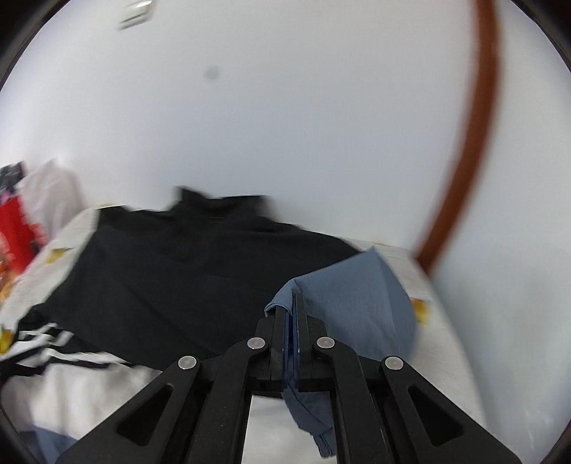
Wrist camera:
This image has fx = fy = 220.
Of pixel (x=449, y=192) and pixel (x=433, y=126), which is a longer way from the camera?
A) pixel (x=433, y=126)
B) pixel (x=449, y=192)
B
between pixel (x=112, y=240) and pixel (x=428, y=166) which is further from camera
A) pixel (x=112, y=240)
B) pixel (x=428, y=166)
B
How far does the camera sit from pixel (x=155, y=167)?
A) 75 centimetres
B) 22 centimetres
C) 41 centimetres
C
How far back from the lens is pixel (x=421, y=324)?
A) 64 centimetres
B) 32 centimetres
B
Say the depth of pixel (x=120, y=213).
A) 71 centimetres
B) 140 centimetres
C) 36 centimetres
C
